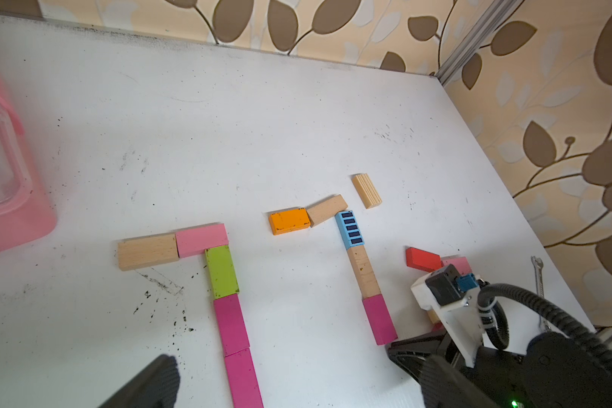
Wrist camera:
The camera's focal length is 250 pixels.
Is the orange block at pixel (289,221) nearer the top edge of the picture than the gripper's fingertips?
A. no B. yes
B. yes
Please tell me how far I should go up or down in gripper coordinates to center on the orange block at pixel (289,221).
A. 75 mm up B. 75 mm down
B. 75 mm down
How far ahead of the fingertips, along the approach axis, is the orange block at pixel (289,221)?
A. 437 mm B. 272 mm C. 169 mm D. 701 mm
B. 272 mm
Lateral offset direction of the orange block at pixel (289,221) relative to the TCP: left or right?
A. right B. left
B. left
